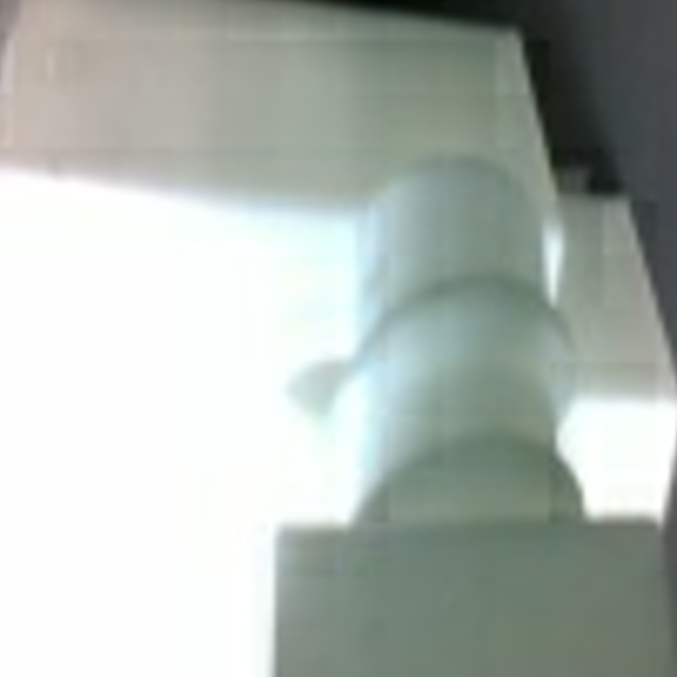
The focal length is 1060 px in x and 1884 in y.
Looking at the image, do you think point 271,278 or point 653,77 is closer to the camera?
point 271,278

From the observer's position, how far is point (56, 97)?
134 millimetres

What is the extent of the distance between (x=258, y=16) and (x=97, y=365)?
0.116ft

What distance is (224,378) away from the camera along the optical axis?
0.451ft

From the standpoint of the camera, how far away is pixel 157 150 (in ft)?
0.430

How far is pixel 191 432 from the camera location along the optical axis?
5.58 inches

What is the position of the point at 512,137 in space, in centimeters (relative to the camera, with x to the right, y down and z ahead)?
(2.4, -1.5, 14.3)

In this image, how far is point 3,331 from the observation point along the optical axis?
134mm

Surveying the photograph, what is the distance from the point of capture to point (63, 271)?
13.0 centimetres

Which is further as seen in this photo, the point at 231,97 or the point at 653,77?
the point at 653,77

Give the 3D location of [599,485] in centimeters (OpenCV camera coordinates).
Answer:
(3.6, 1.1, 14.4)

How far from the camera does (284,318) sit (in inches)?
5.27

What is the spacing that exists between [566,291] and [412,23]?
3.1 centimetres

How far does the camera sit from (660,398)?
14.1 centimetres

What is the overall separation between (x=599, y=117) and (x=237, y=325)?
62 millimetres

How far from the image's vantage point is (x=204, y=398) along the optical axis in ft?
0.457

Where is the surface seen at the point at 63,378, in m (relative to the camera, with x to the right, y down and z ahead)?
(-0.035, 0.003, 0.137)

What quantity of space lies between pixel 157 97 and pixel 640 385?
67mm
